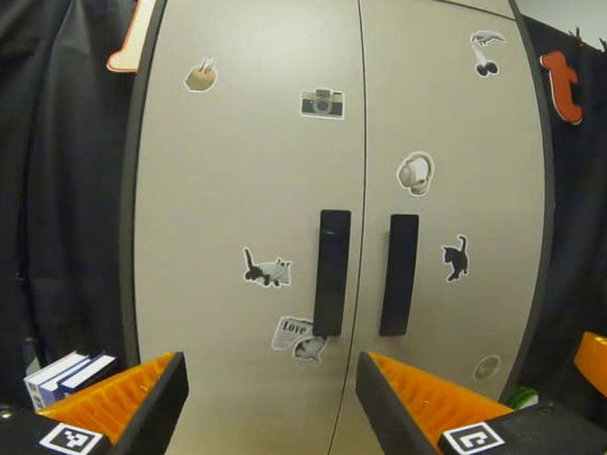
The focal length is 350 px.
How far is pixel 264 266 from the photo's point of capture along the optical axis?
33.3 centimetres

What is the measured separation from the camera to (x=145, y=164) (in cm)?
32.0

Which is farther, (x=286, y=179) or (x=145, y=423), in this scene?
(x=286, y=179)

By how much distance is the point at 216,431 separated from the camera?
1.133ft

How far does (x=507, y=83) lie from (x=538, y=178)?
5.43 inches

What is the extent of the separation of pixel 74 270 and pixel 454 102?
0.80 metres

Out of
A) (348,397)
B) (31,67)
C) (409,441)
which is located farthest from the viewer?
(31,67)

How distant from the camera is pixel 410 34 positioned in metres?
0.33

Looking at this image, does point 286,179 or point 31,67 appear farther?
point 31,67

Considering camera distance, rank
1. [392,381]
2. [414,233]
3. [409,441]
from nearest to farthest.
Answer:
1. [409,441]
2. [392,381]
3. [414,233]

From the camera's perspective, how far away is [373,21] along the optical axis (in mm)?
325

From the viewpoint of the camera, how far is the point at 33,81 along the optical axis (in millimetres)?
527

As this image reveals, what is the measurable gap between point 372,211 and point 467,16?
0.33 metres

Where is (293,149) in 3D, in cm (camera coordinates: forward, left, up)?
(32.7, 0.9, 8.6)

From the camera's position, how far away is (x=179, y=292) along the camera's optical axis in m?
0.33

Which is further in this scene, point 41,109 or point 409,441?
point 41,109

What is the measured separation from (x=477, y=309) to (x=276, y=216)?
10.20 inches

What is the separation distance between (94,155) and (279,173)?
544 mm

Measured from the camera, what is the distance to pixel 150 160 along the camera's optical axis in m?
0.32

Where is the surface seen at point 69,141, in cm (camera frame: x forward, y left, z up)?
(61.4, 52.1, 21.4)

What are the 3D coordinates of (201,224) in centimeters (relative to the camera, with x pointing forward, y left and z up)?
(32.7, 10.0, 0.2)

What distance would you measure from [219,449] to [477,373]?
343 millimetres

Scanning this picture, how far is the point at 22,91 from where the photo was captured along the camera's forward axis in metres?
0.50
